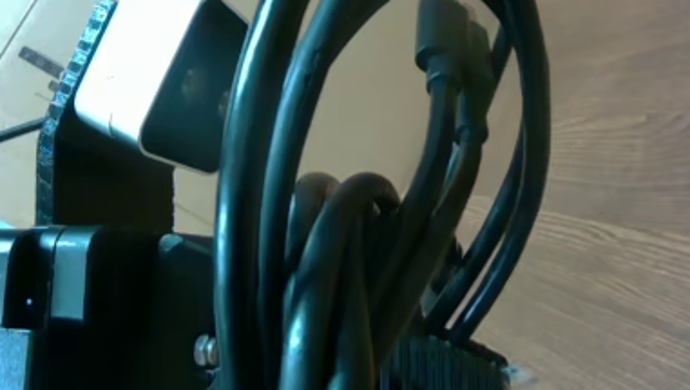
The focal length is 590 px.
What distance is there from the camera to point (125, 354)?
0.125 meters

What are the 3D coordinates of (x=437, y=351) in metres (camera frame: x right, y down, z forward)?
(0.019, 0.032, 0.125)

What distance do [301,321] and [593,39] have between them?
2.615ft

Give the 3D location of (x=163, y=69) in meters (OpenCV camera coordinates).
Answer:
(-0.043, -0.029, 0.135)

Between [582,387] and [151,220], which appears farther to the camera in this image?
[582,387]

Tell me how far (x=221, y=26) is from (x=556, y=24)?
825 mm

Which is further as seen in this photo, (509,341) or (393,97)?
(393,97)

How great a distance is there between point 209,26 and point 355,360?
0.323ft

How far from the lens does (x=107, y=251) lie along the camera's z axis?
0.114 metres

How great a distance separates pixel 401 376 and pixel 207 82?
0.273ft

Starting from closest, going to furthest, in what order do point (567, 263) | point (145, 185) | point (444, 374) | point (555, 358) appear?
point (444, 374) < point (145, 185) < point (555, 358) < point (567, 263)

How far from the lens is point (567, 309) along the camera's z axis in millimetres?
575

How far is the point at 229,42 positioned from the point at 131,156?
0.043 meters

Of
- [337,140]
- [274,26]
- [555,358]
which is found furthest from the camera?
[337,140]

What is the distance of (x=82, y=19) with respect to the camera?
0.884m

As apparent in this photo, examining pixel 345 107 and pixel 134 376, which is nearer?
pixel 134 376

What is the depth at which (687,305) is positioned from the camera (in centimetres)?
47.2

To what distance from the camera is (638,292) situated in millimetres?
516

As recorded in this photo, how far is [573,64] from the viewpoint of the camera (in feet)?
2.553

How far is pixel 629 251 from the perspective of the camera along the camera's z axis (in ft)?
1.792

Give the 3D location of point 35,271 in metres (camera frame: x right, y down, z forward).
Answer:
(-0.061, 0.015, 0.112)

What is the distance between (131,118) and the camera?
0.442ft

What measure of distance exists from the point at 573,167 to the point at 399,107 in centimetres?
42.7
